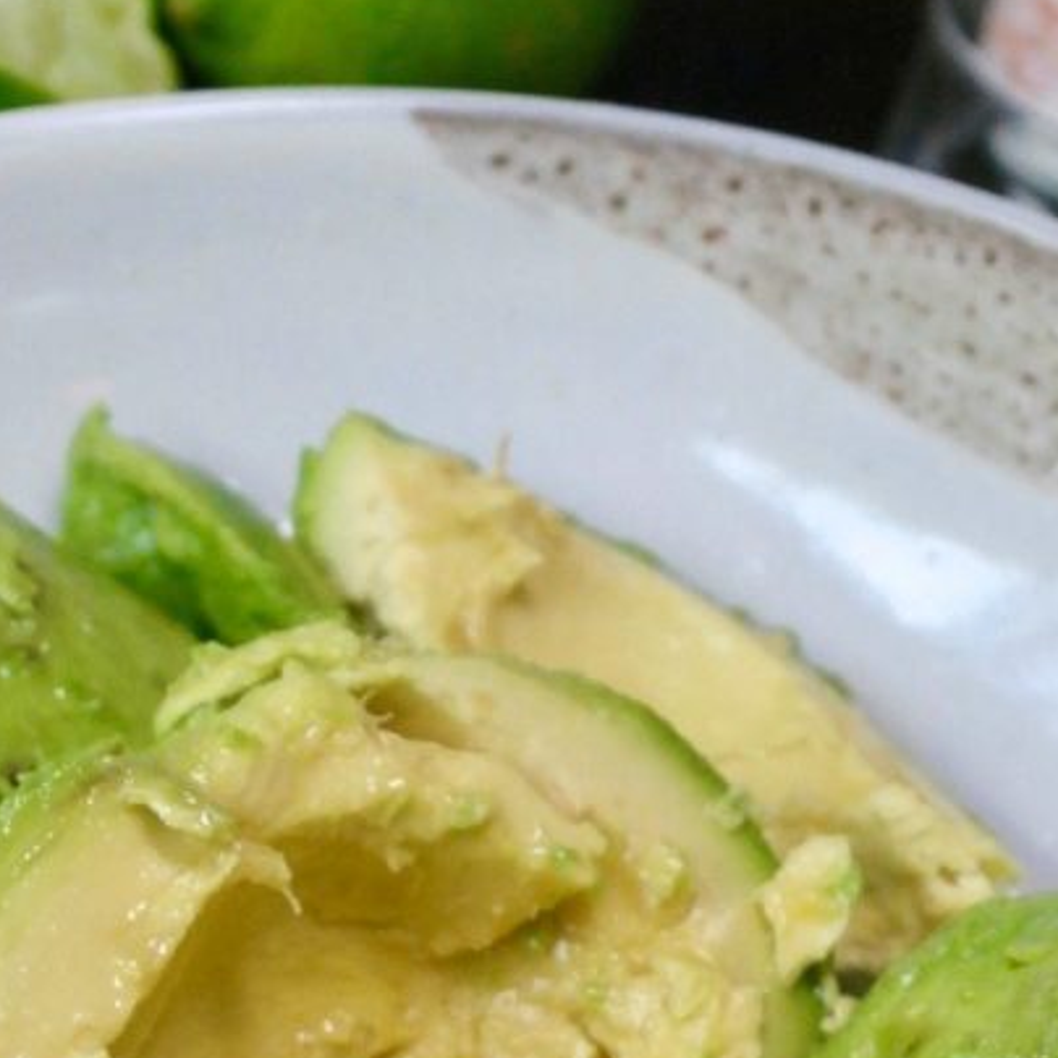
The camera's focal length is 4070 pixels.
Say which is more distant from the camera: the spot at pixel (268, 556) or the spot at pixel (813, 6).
spot at pixel (813, 6)
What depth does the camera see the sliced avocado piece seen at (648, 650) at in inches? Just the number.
15.5
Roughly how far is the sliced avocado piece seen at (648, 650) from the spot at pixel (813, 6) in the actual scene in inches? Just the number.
7.8
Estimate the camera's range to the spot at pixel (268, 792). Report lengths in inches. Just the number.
13.4
